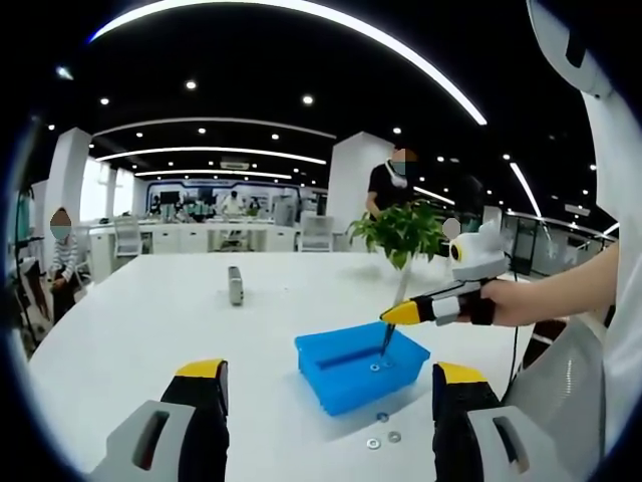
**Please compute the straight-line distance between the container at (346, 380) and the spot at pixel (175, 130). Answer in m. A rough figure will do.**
4.8 metres

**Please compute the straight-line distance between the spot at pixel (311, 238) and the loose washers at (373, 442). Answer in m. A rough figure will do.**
2.9 metres

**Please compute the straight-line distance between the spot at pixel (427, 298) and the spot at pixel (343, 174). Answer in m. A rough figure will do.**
3.6 metres

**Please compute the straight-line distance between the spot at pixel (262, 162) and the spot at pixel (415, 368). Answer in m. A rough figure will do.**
5.6 metres

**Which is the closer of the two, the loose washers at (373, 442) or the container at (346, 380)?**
The loose washers

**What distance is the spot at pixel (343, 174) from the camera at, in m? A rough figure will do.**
3.5 metres

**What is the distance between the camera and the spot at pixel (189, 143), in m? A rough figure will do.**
3.3 metres

